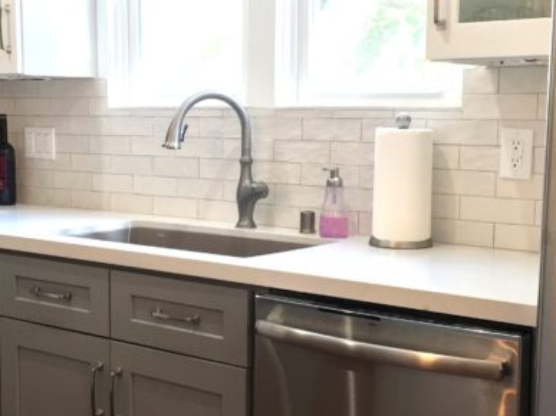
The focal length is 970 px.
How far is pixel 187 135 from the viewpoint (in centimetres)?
310

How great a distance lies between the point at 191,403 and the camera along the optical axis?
230cm

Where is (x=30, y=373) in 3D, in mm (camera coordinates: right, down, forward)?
(-684, 459, 2651)

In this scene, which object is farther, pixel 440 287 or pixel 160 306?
pixel 160 306

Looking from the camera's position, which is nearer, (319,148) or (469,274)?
(469,274)

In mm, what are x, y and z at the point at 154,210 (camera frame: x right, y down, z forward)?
(-409, 7, 3202)

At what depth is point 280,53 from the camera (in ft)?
9.46

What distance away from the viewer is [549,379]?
1660 millimetres

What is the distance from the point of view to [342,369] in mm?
1989

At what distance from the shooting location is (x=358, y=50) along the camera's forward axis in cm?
284

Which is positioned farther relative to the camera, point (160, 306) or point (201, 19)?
point (201, 19)

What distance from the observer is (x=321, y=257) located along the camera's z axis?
7.41 feet

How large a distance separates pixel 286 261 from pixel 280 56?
2.96ft

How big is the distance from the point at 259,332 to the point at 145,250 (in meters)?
0.41

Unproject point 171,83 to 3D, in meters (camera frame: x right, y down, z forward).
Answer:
(-0.36, -0.42, 3.27)

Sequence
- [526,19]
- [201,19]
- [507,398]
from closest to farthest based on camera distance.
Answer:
1. [507,398]
2. [526,19]
3. [201,19]

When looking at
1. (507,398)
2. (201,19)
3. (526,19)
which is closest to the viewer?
(507,398)

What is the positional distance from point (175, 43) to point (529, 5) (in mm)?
1446

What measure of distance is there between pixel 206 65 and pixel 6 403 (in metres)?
1.25

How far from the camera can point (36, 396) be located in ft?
8.67

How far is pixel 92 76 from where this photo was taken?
3.31 metres

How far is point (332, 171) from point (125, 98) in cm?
98

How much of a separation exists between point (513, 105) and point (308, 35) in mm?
715
